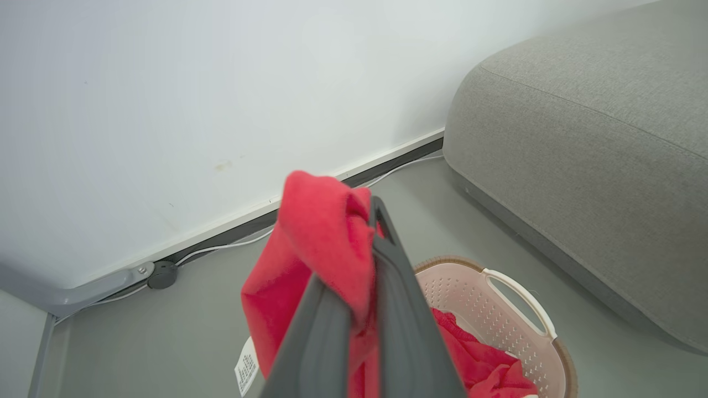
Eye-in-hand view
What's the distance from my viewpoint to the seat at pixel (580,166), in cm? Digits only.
34.2
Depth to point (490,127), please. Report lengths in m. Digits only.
0.447
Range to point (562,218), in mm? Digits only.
388
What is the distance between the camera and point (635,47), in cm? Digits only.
37.5
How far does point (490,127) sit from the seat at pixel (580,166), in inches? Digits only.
5.7
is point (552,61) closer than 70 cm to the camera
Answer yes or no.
yes
